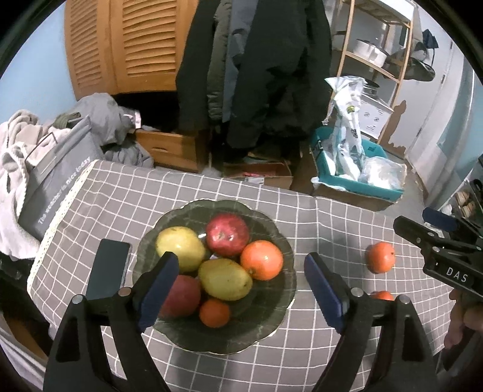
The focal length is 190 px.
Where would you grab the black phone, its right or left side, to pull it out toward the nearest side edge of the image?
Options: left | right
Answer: left
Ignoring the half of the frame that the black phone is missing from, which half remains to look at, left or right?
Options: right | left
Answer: left
